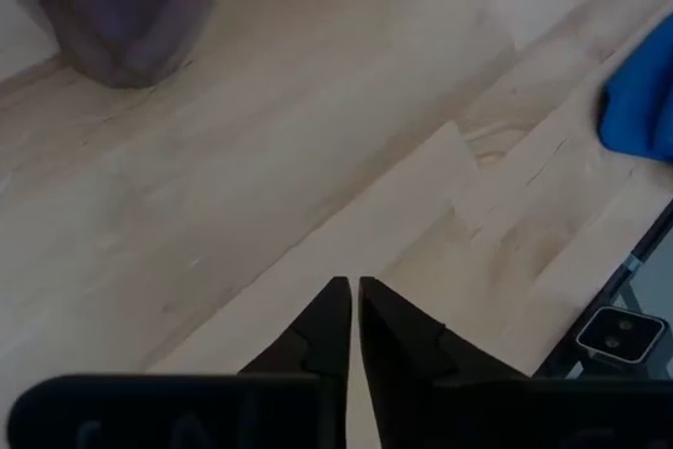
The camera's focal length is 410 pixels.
The blue terry cloth seen at (657,125) sits 37.5 cm from the gripper's fingertips.
